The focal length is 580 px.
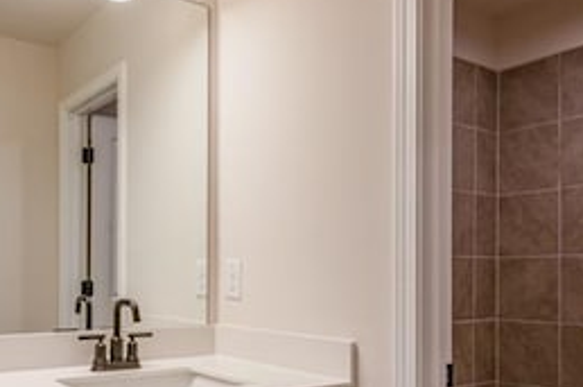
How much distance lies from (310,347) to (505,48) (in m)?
2.18

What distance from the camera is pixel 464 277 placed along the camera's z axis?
2.94 m

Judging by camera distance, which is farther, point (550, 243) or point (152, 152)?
point (550, 243)

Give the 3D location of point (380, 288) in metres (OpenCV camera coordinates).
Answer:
(0.20, 0.23, 1.46)

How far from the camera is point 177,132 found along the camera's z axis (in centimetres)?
195

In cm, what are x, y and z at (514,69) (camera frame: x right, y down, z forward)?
(98, -56, 321)

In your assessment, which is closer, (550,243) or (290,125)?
(290,125)

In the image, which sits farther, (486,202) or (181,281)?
(486,202)

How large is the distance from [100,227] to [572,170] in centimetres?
214

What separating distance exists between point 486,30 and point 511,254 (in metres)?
1.07

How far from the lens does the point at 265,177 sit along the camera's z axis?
1793mm

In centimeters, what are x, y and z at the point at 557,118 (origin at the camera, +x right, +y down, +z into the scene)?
(112, -30, 304)

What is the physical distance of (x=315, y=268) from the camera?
162 centimetres

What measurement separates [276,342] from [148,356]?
16.2 inches

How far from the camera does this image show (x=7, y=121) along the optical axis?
1.61 meters

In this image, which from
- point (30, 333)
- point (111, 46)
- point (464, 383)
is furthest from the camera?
point (464, 383)

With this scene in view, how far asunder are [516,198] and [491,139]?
0.31 m

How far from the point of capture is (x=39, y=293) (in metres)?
1.57

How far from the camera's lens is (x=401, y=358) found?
1.39 metres

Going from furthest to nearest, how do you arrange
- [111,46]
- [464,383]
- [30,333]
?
1. [464,383]
2. [111,46]
3. [30,333]

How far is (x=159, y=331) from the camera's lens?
1788 mm

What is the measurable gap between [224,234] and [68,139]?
0.59 meters

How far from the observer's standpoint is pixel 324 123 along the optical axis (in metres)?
1.64
